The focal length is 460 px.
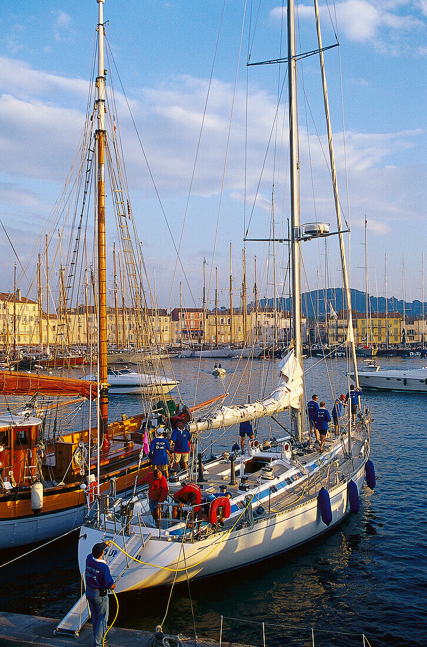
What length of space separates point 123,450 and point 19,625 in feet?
31.6

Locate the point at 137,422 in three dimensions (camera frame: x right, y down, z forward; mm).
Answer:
(-3934, 5089, 23734)

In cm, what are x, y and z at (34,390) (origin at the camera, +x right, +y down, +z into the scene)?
(-650, 245, 1669)

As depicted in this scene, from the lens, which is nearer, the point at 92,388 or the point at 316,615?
the point at 316,615

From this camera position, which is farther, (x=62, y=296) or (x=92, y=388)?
(x=62, y=296)

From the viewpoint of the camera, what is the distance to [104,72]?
61.8ft

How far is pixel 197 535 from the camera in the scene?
1048 cm

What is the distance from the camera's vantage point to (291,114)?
58.0 ft

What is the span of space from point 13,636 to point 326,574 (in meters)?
8.08

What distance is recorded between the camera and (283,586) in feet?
38.7

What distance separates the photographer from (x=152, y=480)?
11.4 m

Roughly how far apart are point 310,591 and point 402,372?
146ft

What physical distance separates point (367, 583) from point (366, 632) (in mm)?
2191

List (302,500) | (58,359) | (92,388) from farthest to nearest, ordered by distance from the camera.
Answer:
(58,359) → (92,388) → (302,500)

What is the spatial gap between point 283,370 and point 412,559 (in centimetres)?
699

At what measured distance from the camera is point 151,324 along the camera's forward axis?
1278 inches

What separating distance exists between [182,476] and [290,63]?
15.6 m

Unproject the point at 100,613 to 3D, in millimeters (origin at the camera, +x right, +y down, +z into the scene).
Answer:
(-1925, 4949, 7852)

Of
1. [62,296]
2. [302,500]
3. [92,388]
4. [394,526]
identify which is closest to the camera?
[302,500]

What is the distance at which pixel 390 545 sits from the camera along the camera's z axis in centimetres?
1435

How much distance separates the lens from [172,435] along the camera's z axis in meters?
14.2

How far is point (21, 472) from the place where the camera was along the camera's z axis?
14.6 metres

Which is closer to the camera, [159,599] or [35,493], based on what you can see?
[159,599]
